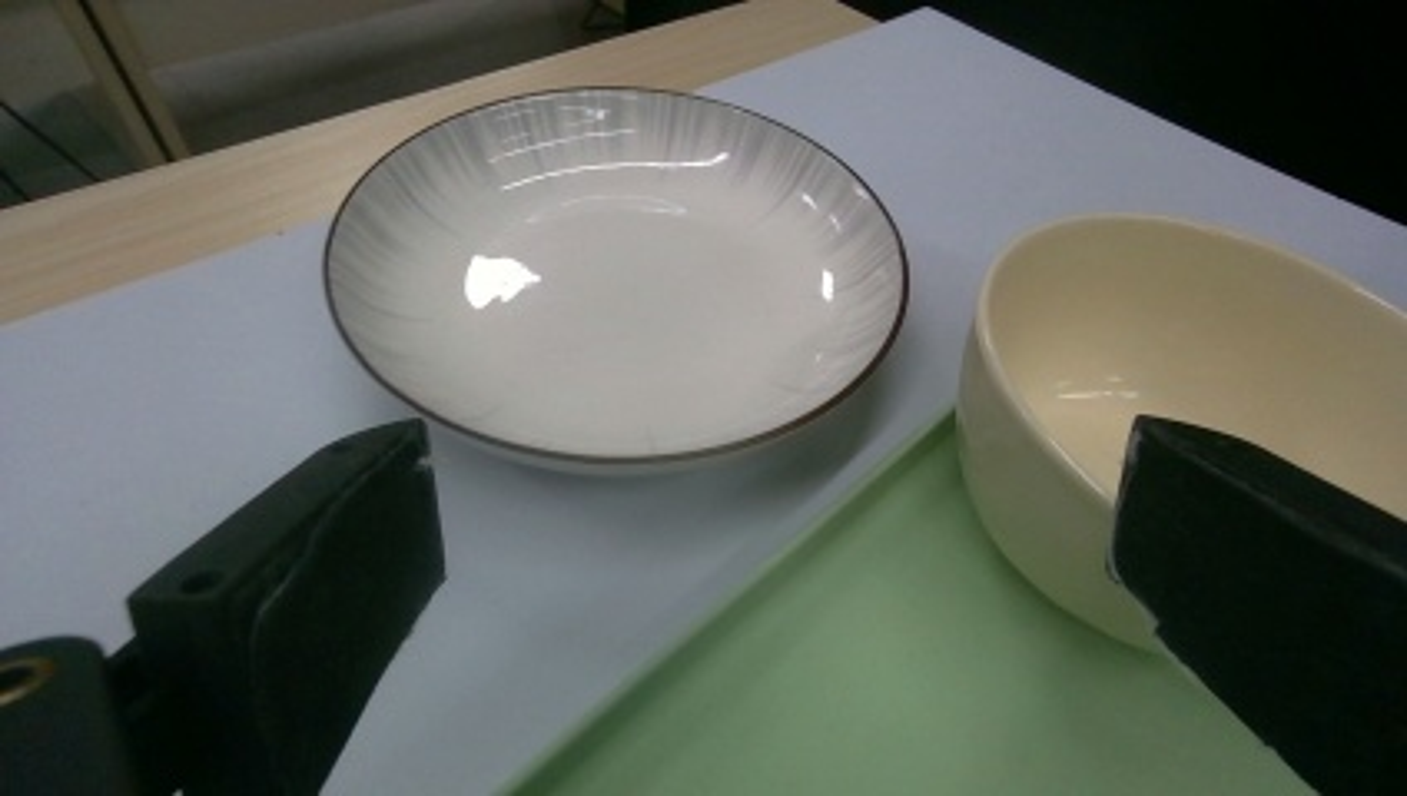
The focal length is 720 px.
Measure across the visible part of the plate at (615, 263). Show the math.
True size: about 17.6 cm
Edge pixels: (323, 275), (907, 275)
Apparent size = 907 - 323 = 584 px
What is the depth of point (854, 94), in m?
0.364
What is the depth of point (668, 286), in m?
0.254
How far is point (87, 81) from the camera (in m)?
1.118
